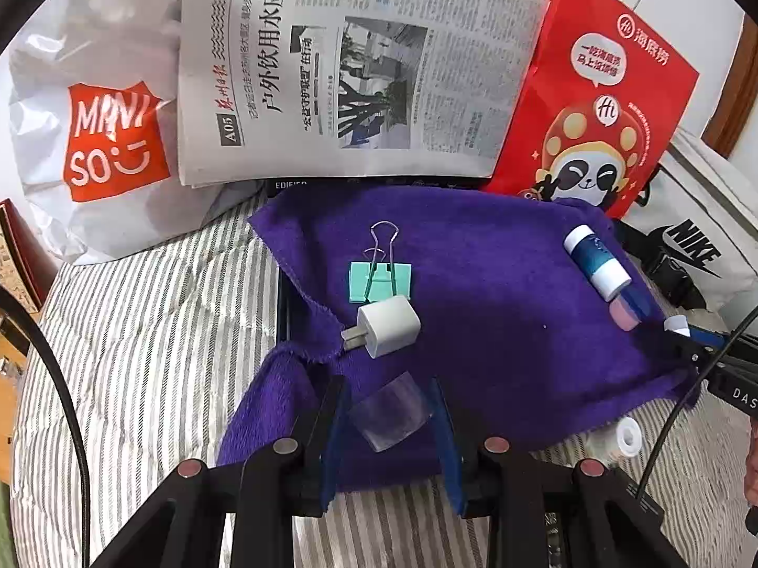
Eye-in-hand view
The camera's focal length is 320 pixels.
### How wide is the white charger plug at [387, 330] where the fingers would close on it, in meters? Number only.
0.04

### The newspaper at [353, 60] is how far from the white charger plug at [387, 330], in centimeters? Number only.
19

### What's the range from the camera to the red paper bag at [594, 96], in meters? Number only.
0.21

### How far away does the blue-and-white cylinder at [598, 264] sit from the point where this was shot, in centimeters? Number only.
26

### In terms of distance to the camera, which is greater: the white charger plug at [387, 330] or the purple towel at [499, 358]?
purple towel

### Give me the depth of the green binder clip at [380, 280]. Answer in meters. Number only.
0.21

